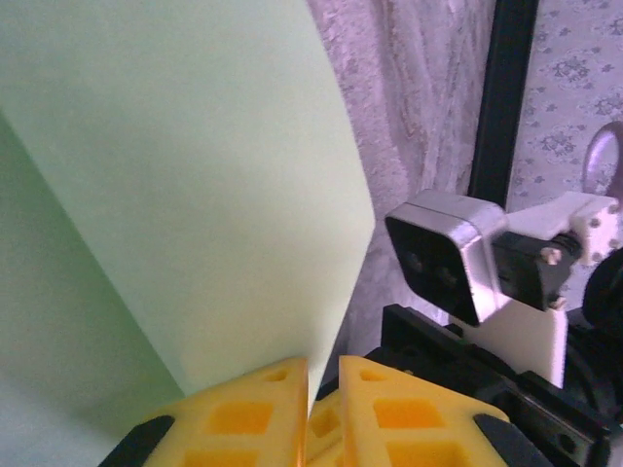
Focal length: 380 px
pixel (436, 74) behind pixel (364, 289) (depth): 2 in
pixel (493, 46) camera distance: 17 in
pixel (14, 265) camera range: 2 in
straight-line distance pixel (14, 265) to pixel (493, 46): 20 in
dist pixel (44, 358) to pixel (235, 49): 3 in
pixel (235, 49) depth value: 3 in
